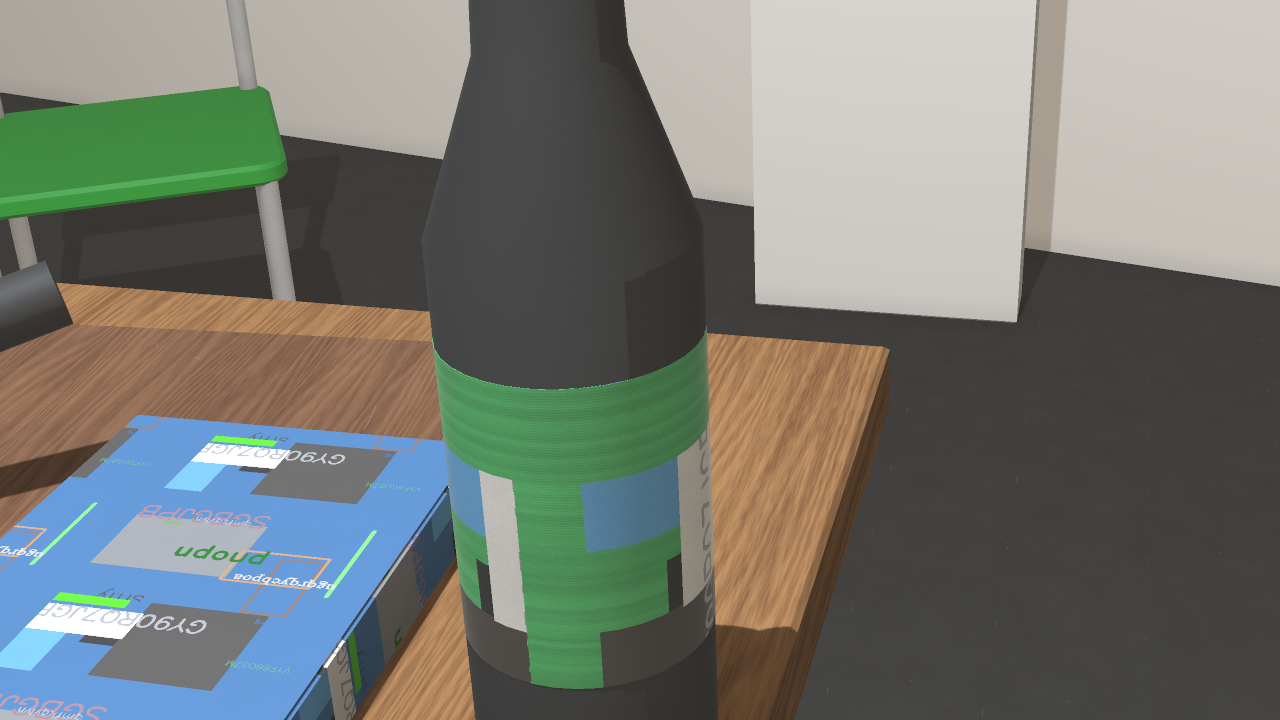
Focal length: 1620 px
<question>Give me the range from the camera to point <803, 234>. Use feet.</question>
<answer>9.0 feet</answer>
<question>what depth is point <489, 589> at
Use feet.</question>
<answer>1.2 feet</answer>
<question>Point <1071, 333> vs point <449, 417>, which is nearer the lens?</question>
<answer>point <449, 417></answer>
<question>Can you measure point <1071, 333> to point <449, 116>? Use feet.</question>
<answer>5.0 feet</answer>
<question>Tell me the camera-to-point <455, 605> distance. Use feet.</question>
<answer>1.5 feet</answer>
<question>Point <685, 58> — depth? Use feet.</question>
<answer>10.5 feet</answer>
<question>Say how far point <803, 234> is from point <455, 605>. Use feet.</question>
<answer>7.6 feet</answer>
